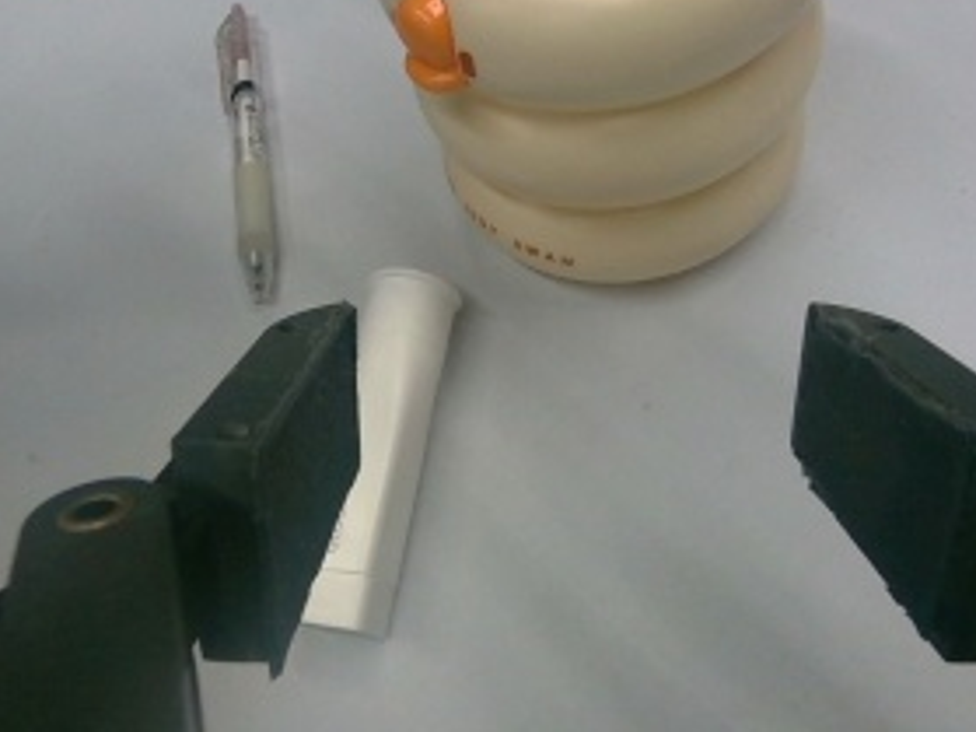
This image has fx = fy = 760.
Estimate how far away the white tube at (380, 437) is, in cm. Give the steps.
Actual span ≈ 8.8 cm
Endpoints: (338, 628), (417, 272)
Span in the image = √((417 - 338)² + (628 - 272)²) = 365 px
Distance = focal length × actual span / span in the image = 760 × 8.8 / 365 = 18.3 cm
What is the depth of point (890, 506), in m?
0.079
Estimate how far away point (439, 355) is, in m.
0.199
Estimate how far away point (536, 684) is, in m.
0.167
